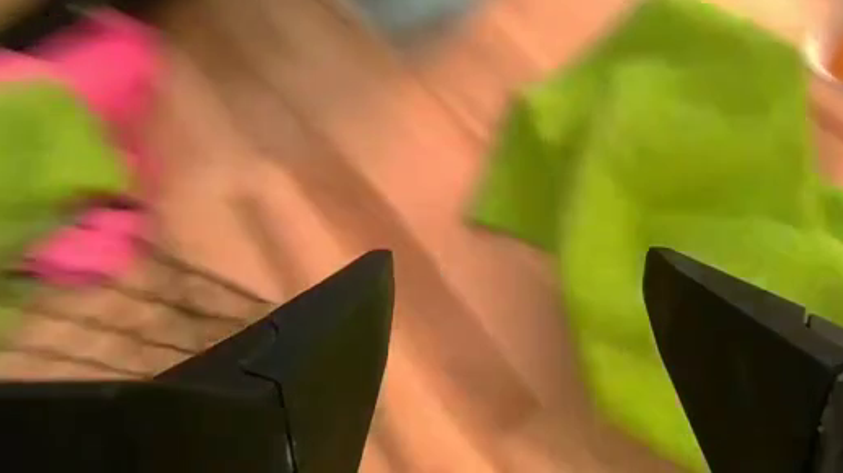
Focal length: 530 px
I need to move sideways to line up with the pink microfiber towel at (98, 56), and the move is 305 mm to the left.
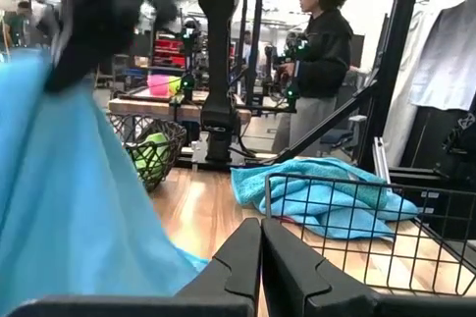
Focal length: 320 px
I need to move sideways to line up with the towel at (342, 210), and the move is 168 mm to the right.
